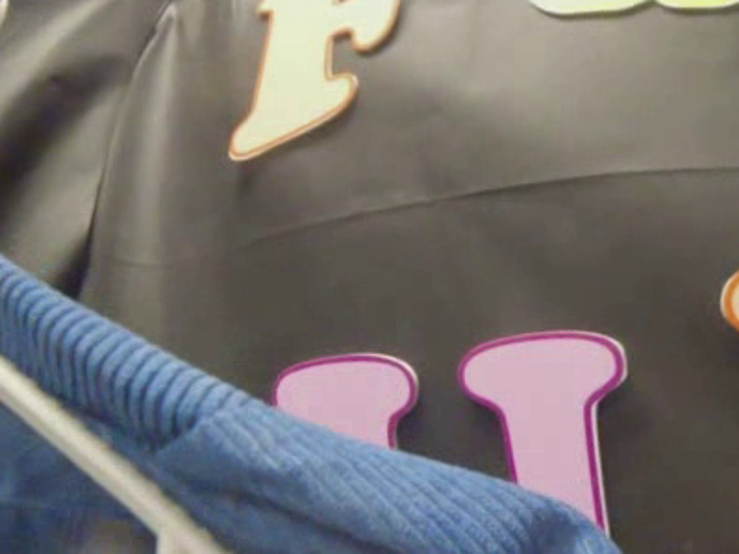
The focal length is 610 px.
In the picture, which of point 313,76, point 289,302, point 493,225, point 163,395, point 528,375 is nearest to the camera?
point 163,395

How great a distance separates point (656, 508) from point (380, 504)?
0.994ft

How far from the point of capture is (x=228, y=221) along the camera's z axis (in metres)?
0.609

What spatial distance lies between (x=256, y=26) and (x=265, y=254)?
38.3 cm

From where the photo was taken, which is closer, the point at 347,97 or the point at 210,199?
the point at 347,97

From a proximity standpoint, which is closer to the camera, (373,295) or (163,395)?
(163,395)

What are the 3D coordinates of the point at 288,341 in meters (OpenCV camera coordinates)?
(-0.075, 0.062, 0.529)

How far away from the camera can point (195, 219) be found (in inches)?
25.16

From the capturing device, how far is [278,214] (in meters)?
0.574

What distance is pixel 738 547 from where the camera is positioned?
0.302 metres

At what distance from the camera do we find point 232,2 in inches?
31.11

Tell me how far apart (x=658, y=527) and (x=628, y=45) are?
0.463 m

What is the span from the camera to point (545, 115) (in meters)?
0.472

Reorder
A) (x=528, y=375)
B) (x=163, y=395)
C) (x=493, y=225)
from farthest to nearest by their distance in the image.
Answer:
(x=493, y=225) > (x=528, y=375) > (x=163, y=395)

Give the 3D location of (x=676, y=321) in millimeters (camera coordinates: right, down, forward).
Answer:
(210, 33, 364)

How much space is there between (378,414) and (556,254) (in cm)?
20.2

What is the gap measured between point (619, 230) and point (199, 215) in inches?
17.46

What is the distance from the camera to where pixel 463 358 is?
1.450 ft

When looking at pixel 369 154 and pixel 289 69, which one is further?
pixel 289 69

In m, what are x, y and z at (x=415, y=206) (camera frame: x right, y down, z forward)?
(0.037, -0.066, 0.500)

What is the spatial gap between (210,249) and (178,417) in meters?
0.469

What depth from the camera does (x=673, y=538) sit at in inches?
12.89

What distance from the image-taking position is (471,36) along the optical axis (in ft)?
1.789
